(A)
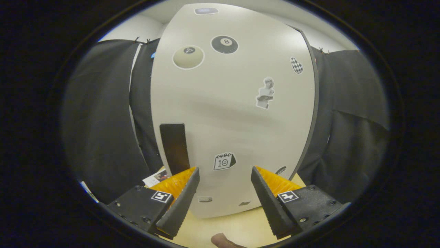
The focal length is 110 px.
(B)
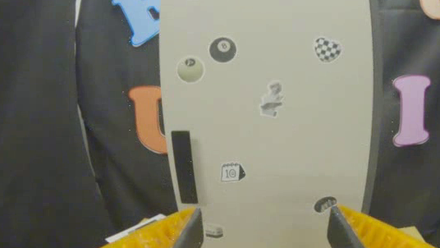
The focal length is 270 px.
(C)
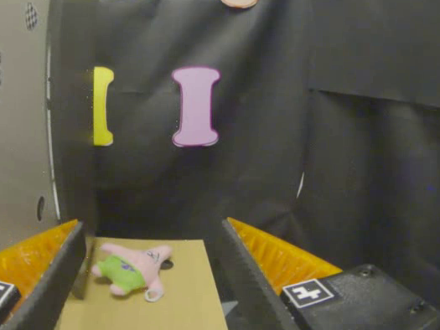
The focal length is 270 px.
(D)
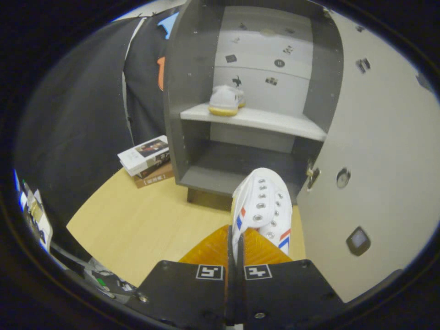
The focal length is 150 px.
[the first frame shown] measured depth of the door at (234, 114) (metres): 0.168
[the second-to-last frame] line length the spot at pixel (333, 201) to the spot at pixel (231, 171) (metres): 0.402
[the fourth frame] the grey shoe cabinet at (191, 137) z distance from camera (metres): 0.440
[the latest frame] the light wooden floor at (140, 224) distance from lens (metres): 0.411
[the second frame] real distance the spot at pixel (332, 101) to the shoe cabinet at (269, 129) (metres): 0.110
